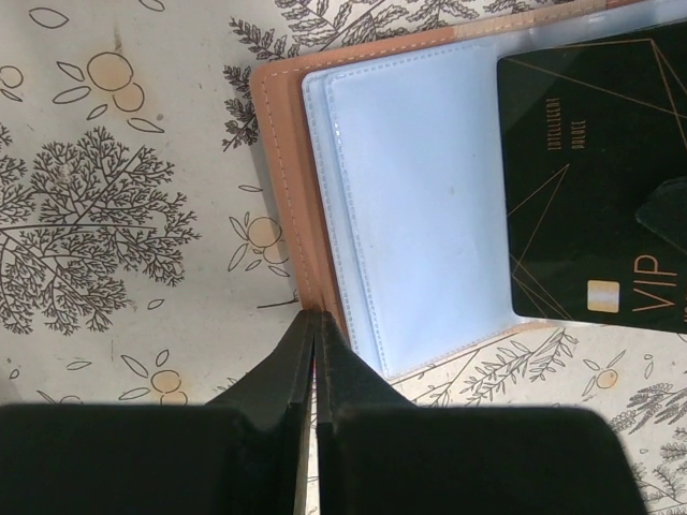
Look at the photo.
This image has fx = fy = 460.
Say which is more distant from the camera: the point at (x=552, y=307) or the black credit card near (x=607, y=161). The point at (x=552, y=307)
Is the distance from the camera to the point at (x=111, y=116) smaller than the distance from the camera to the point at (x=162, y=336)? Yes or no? Yes
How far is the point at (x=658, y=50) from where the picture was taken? About 11.9 centimetres
